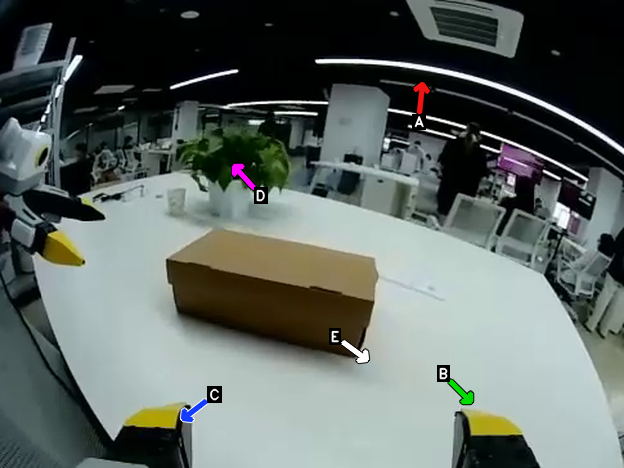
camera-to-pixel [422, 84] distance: 177.0 inches.
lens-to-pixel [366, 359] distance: 13.5 inches.
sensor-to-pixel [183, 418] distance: 3.1 inches.
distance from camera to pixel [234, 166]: 30.6 inches.
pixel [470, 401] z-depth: 10.6 inches.
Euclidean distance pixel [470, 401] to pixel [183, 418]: 14.2 inches.
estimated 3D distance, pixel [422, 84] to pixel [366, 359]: 222.1 inches.
